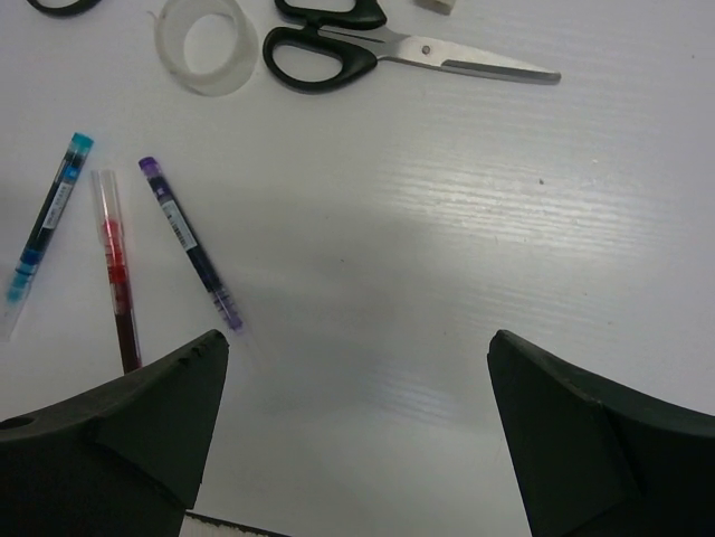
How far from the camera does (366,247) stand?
0.809 feet

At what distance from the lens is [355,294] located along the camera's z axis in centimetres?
25.0

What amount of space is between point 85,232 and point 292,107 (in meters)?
0.15

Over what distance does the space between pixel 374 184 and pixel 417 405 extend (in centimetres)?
12.8

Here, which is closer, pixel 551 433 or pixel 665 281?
pixel 551 433

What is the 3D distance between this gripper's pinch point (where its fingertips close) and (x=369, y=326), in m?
0.10

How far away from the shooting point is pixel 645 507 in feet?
0.22

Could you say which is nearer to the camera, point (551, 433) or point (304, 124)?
point (551, 433)

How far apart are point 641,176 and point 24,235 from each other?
1.173 feet

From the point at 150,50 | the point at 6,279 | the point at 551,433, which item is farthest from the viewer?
the point at 6,279

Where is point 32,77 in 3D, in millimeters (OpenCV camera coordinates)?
(-194, -114, 256)

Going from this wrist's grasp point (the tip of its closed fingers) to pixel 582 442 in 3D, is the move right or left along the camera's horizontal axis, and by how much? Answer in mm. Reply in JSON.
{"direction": "right", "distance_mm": 45}

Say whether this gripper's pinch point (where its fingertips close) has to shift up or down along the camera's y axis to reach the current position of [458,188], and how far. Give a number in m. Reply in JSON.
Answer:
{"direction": "up", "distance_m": 0.068}

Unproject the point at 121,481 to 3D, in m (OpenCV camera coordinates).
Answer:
(-0.046, 0.040, 0.083)

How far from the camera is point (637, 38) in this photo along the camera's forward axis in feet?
0.73

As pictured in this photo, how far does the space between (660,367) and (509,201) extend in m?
0.12

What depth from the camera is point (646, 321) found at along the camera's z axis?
0.770 feet

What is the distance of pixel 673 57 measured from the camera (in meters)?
0.22

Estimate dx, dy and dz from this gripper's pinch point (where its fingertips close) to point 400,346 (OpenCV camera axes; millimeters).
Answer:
(23, 19, 102)

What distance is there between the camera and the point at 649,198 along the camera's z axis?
22.8cm

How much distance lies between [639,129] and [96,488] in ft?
0.87

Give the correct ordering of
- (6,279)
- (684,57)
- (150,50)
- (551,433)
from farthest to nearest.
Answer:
(6,279) > (150,50) > (684,57) > (551,433)

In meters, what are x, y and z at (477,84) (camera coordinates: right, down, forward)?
(0.061, -0.099, 0.232)

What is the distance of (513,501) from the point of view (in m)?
0.25

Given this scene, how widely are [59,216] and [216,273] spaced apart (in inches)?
4.10

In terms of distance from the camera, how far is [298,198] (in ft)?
0.81
